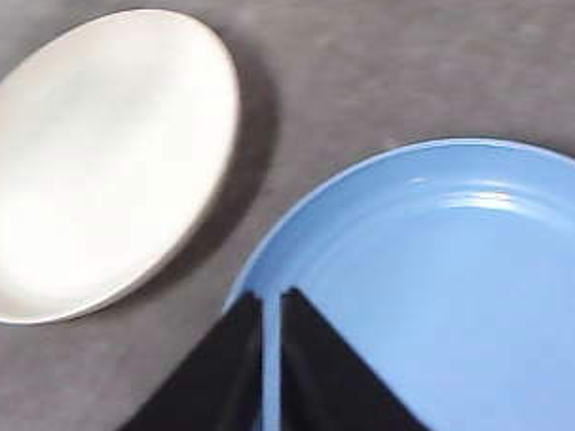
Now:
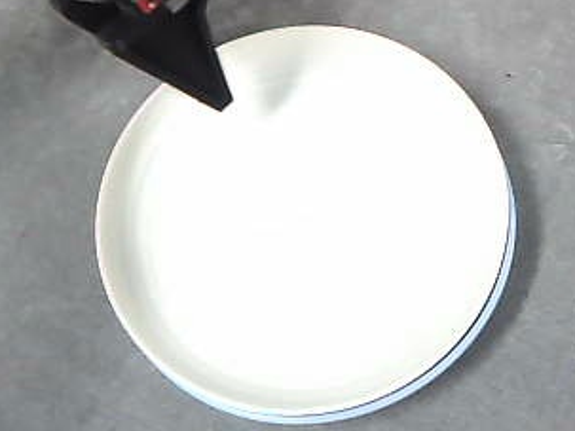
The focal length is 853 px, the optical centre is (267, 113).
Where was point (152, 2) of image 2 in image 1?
moved
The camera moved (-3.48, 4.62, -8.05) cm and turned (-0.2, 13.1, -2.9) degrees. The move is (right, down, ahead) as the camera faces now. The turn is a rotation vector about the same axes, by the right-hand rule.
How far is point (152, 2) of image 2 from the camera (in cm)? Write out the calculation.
Same point in image 1: it moved, so can't triangulate
Estimated depth ≈ 37.2 cm
